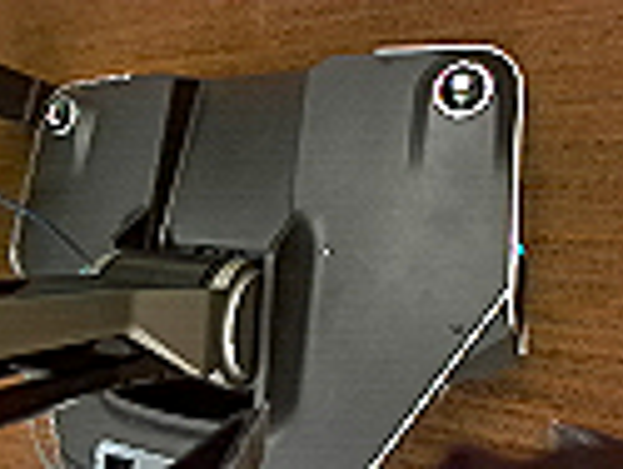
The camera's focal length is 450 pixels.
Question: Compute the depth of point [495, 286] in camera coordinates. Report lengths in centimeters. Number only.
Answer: 40.5

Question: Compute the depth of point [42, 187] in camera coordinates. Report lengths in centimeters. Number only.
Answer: 65.3

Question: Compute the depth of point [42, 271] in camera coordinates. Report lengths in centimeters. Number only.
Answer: 62.4

